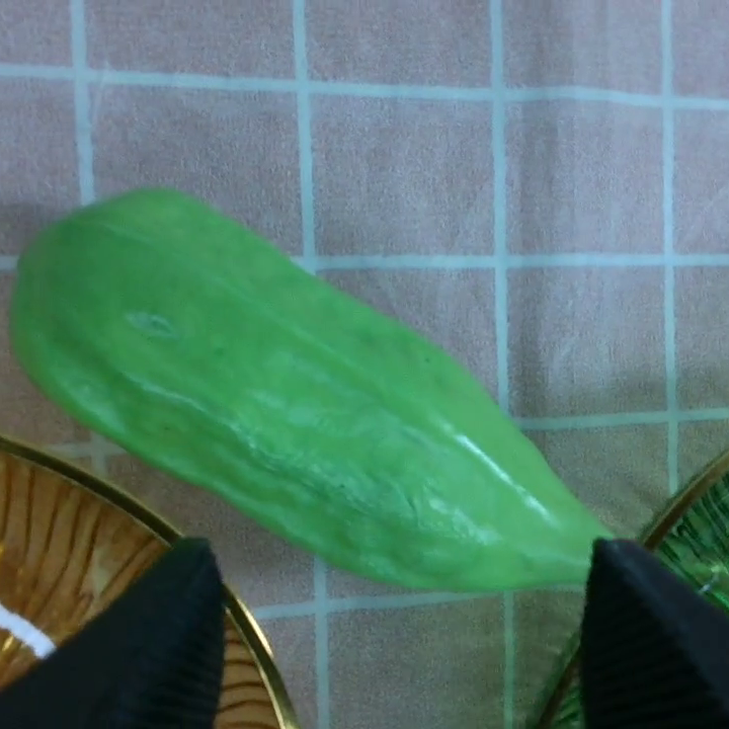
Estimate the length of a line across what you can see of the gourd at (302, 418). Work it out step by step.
Physical size ≈ 4.7 cm
Endpoints: (244, 513), (371, 309)
Size in pixels = sqrt((371 - 244)^2 + (513 - 309)^2) = 240 px
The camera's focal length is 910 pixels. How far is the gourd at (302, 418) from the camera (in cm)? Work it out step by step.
Depth = focal length * physical size / size in pixels = 910 * 4.7 / 240 = 17.8 cm
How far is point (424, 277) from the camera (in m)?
0.217
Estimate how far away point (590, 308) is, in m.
0.231
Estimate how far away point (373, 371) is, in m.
0.173
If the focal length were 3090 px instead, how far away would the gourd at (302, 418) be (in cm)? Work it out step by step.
Depth = focal length * physical size / size in pixels = 3090 * 4.7 / 240 = 60.5 cm
